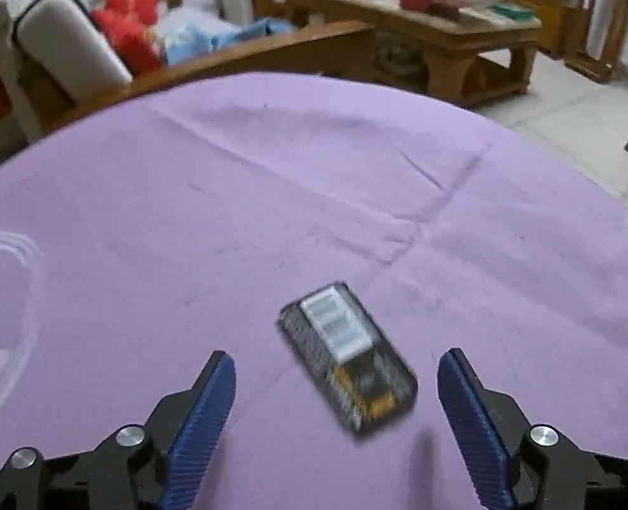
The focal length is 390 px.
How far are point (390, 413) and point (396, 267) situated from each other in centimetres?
6.4

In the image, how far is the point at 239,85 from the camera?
11.28 inches

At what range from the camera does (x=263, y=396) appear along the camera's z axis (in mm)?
130

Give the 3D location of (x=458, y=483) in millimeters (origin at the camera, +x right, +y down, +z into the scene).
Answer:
(46, 74, 105)

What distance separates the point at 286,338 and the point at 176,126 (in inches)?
7.32

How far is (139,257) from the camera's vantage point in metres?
0.177

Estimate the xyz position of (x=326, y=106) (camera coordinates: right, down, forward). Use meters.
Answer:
(0.008, -0.101, 0.255)

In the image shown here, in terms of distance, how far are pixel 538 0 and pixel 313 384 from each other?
3.318 metres

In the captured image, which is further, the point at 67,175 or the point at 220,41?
the point at 220,41

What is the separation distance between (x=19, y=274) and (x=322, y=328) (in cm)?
17.0

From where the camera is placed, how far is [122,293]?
16.3 cm

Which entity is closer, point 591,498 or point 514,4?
point 591,498

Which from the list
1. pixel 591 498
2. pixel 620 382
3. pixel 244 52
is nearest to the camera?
pixel 591 498

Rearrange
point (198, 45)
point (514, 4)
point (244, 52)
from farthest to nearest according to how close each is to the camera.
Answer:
1. point (514, 4)
2. point (198, 45)
3. point (244, 52)

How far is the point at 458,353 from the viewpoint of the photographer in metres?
0.103

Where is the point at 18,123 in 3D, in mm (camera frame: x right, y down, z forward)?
(-762, -340, 747)

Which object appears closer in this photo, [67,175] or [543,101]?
[67,175]

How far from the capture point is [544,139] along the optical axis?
1541 millimetres

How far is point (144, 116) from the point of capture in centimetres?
26.9

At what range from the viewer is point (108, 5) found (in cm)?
183.4

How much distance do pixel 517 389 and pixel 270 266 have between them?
11.3 centimetres

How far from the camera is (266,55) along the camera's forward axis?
0.796 m

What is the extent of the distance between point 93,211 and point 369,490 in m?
0.200
